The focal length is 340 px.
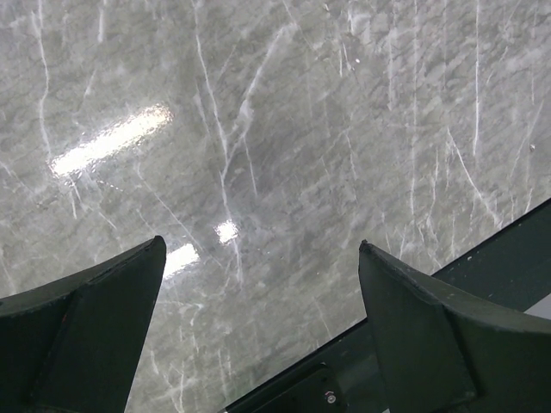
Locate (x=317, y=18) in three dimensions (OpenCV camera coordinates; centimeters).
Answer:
(4.0, -17.6, 31.0)

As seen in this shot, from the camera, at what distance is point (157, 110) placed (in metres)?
0.293

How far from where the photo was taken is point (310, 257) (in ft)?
1.160

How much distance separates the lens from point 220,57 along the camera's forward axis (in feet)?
0.975

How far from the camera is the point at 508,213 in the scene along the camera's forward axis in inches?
15.91

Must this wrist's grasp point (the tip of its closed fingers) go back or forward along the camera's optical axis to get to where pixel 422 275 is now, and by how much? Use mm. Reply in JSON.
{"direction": "back", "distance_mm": 44}

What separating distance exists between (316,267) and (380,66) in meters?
0.213

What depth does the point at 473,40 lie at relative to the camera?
0.351 meters

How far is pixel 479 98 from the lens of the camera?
0.366 meters

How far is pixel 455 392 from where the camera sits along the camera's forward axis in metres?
0.070

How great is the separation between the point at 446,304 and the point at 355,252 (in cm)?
28.8

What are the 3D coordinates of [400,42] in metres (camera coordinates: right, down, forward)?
(0.126, -0.166, 0.333)

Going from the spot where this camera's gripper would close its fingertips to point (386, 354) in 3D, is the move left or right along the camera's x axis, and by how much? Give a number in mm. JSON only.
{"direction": "right", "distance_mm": 44}

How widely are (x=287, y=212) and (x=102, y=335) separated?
9.89 inches

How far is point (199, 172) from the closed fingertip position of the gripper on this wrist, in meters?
0.181

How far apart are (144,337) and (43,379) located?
5.6cm

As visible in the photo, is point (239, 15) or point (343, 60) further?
point (343, 60)

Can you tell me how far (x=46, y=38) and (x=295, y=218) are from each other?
0.260 metres

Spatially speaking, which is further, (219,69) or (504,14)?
(504,14)

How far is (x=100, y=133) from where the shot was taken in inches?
11.25

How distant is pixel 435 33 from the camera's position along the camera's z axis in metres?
0.340

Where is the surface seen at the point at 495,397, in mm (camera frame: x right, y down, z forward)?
(40, 34, 61)

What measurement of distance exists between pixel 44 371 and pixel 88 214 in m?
0.251

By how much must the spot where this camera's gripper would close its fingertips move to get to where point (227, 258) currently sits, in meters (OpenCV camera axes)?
(-0.040, 0.031, 0.183)

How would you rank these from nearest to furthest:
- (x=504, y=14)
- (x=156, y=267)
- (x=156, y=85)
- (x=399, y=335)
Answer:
1. (x=399, y=335)
2. (x=156, y=267)
3. (x=156, y=85)
4. (x=504, y=14)

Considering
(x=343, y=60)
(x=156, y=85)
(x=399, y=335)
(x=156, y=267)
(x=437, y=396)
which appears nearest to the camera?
(x=437, y=396)

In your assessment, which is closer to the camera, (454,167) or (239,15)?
(239,15)
